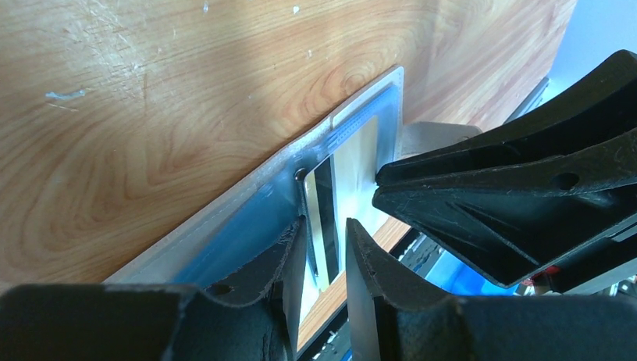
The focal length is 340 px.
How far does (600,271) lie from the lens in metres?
0.14

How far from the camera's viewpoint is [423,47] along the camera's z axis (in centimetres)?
18.3

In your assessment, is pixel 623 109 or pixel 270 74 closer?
pixel 270 74

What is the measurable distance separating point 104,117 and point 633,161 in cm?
16.1

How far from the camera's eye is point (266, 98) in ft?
0.37

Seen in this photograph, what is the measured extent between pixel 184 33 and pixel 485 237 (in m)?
0.15

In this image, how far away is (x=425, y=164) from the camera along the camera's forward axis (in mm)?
170

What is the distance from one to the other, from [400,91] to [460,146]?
0.137 ft

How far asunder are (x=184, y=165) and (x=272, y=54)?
44 millimetres

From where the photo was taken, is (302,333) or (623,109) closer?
(623,109)

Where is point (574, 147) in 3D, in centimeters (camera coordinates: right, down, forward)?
(11.6, -1.5, 14.8)

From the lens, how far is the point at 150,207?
0.10 meters

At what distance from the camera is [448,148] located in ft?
0.55

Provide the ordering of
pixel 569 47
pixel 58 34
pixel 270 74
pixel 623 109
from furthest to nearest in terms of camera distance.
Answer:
1. pixel 569 47
2. pixel 623 109
3. pixel 270 74
4. pixel 58 34

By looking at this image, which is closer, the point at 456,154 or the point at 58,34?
the point at 58,34

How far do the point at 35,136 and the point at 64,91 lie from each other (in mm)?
11

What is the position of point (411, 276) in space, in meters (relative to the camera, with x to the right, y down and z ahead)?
(0.024, 0.025, 0.085)

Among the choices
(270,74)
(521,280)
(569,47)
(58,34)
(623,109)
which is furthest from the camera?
(569,47)

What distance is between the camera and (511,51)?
32.6 centimetres

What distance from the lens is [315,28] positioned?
0.12 m

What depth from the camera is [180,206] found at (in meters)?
0.10

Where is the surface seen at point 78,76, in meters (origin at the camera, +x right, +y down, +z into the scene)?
(-0.050, -0.022, 0.072)

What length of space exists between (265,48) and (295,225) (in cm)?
6.4
